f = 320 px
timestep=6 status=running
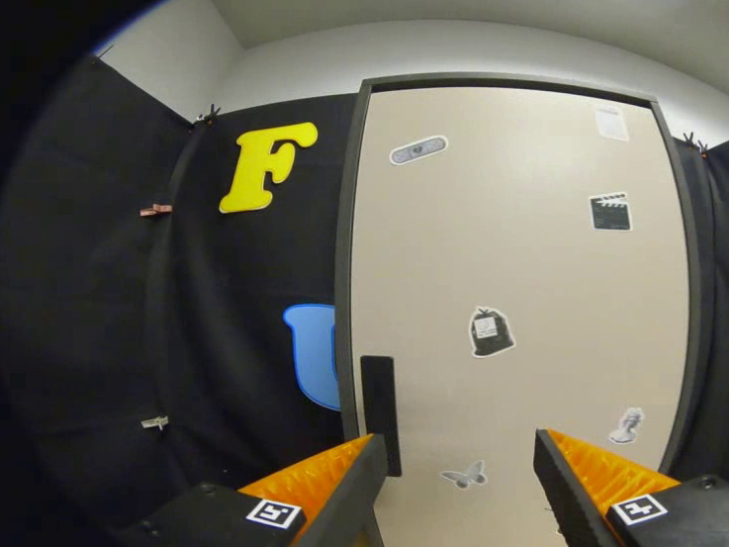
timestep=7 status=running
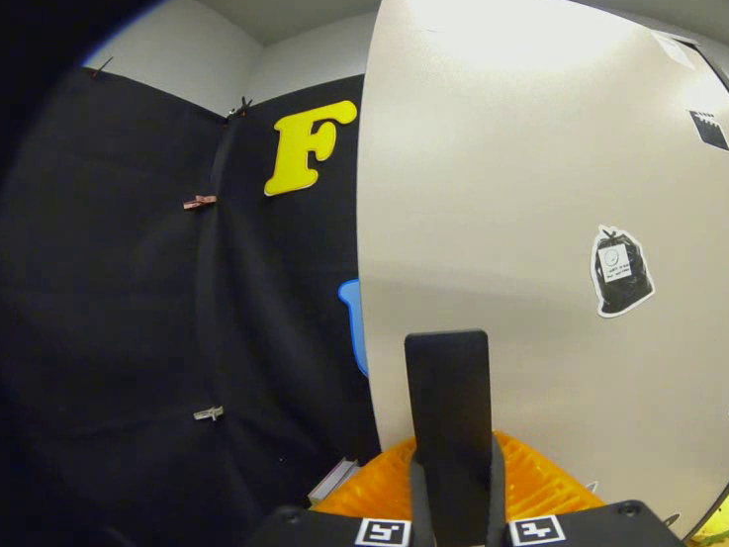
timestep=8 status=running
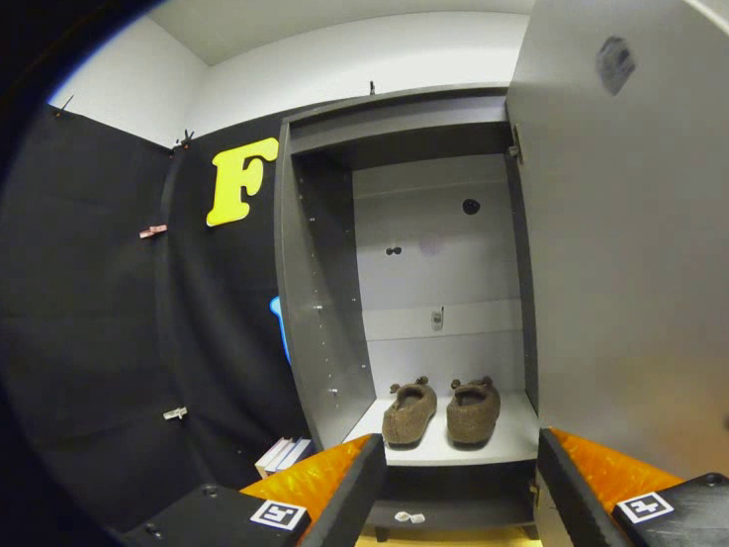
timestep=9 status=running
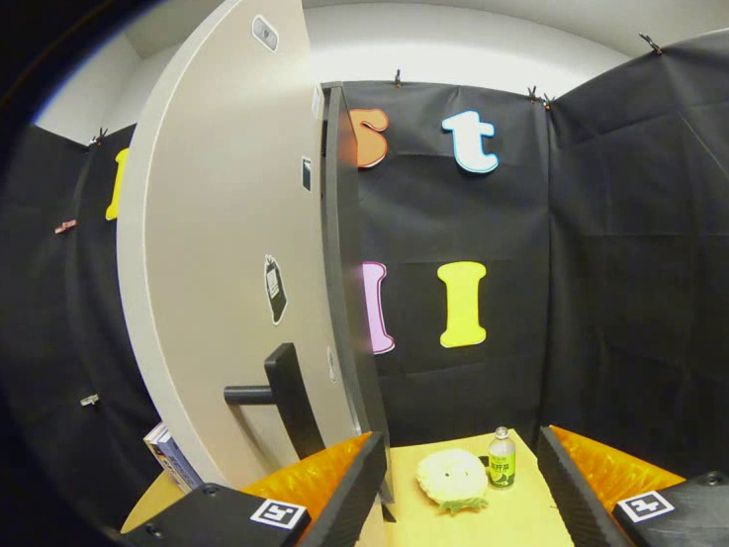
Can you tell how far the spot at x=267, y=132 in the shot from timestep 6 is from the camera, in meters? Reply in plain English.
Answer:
Around 0.976 m.
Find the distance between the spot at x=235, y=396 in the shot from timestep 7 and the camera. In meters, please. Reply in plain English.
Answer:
Maybe 0.904 m.
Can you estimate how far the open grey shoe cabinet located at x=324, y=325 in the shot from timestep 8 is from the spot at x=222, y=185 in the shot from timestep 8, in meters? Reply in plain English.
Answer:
Somewhere around 0.811 m.
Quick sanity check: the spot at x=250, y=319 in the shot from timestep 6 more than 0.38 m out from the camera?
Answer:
Yes
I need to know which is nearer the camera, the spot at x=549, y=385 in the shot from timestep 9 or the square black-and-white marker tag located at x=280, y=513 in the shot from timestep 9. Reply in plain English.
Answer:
It's the square black-and-white marker tag located at x=280, y=513 in the shot from timestep 9.
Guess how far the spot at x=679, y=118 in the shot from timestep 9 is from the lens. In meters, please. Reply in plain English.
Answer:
About 0.419 m from the camera.
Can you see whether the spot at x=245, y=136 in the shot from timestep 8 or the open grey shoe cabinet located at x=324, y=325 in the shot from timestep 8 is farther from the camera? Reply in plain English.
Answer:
The spot at x=245, y=136 in the shot from timestep 8 is farther.
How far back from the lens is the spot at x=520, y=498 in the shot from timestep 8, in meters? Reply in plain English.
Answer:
About 0.424 m from the camera.
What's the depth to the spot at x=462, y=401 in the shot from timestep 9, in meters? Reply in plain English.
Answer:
Approximately 1.063 m.
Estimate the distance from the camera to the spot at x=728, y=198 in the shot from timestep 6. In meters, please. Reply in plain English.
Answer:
0.542 m.
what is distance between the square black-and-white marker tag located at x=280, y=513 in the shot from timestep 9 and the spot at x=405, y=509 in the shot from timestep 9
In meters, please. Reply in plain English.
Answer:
I get 0.722 m.
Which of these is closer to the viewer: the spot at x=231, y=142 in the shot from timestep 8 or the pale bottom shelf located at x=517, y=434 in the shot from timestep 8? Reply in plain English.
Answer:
The pale bottom shelf located at x=517, y=434 in the shot from timestep 8, it seems.
